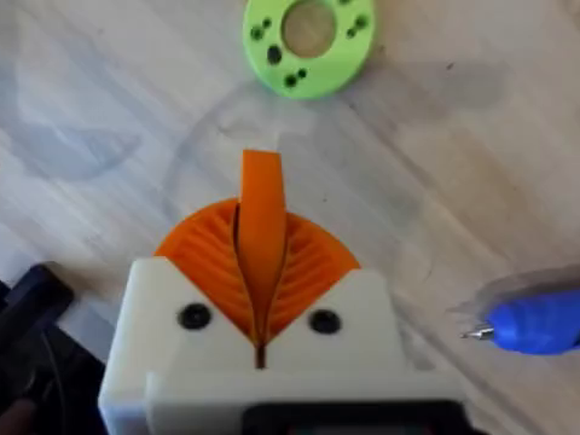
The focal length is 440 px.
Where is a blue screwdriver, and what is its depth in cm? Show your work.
Pixel: (563, 319)
Edge pixels: (544, 294), (552, 354)
Size in the image = √((552 - 544)² + (354 - 294)²) = 61 px
Physical size ≈ 4.4 cm
Depth = focal length · physical size / size in the image = 440 · 4.4 / 61 = 31.7 cm
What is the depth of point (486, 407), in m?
0.392
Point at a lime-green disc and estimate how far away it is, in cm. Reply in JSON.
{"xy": [309, 42], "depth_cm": 31.2}
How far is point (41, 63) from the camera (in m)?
0.341
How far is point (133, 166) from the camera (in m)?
0.359
